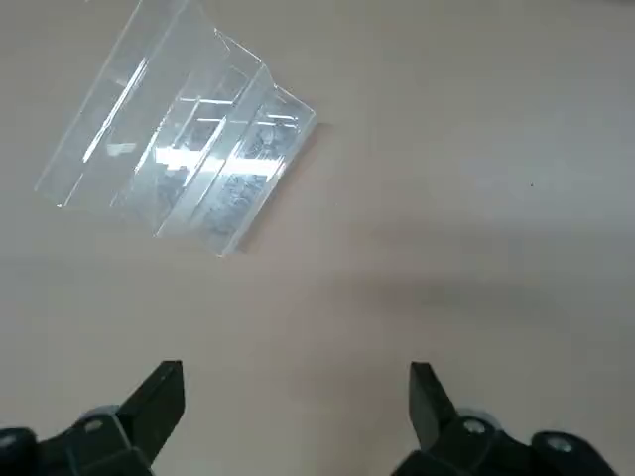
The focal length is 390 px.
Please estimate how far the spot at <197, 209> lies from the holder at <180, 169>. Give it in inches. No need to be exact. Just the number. 3
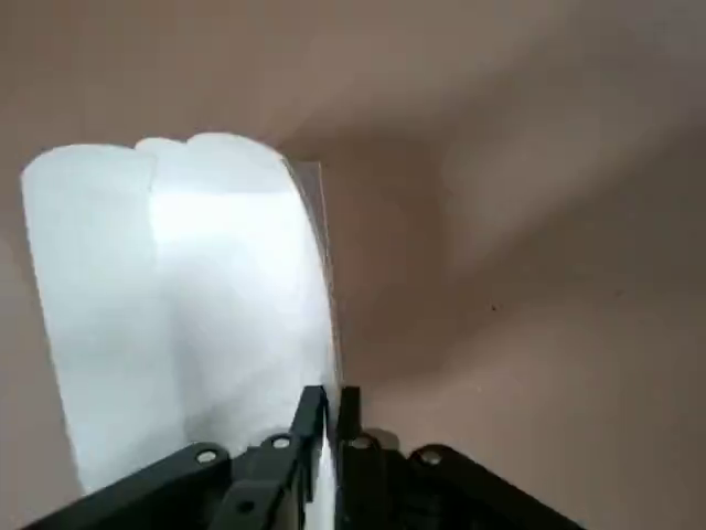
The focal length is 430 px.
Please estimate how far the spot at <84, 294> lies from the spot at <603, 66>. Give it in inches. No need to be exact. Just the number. 10
